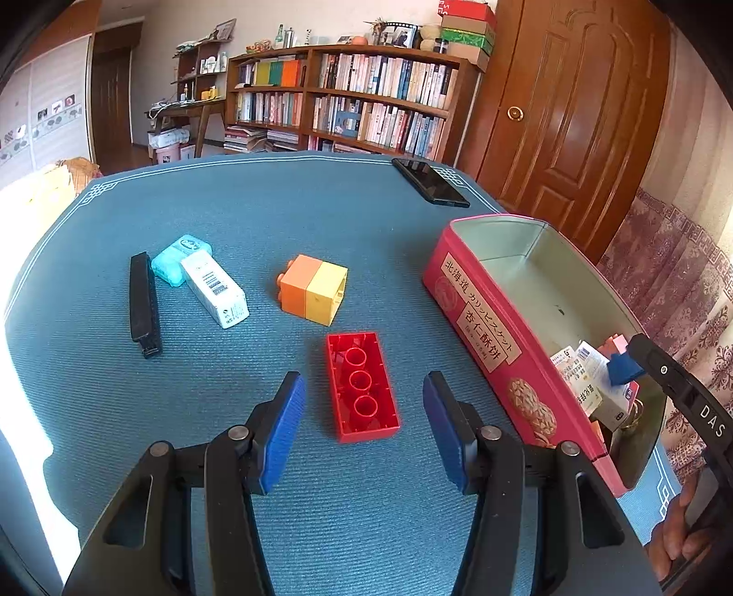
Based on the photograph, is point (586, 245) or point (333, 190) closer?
point (333, 190)

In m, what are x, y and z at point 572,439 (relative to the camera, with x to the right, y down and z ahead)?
(0.122, 0.077, 0.115)

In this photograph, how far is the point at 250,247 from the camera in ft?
0.795

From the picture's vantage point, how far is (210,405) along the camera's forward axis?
0.142 metres

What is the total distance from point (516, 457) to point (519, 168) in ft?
4.435

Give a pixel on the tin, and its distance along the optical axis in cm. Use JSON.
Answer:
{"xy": [476, 293], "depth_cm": 17.9}

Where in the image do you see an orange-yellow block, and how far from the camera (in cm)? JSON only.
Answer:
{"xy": [314, 289], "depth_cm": 18.0}

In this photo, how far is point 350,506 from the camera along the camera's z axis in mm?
121

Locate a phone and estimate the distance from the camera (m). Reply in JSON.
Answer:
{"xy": [430, 181], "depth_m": 0.416}

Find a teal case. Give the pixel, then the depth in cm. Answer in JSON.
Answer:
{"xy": [178, 255], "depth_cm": 19.7}

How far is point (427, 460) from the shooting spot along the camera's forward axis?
144 mm

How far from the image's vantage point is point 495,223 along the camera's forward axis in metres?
0.243

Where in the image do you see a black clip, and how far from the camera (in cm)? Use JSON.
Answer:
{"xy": [144, 305], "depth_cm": 14.9}

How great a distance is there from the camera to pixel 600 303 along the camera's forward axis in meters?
0.224

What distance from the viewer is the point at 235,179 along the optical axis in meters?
0.343

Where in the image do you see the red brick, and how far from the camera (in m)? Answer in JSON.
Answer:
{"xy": [362, 387], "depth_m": 0.155}

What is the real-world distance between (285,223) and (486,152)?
121.0cm

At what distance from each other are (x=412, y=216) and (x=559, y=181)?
3.661 ft

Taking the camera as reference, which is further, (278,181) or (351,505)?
(278,181)

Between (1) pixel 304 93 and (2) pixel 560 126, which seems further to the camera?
(1) pixel 304 93

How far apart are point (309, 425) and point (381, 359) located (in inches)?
2.25

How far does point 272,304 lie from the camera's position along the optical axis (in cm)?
20.4

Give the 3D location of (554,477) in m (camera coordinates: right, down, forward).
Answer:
(0.054, 0.048, 0.054)
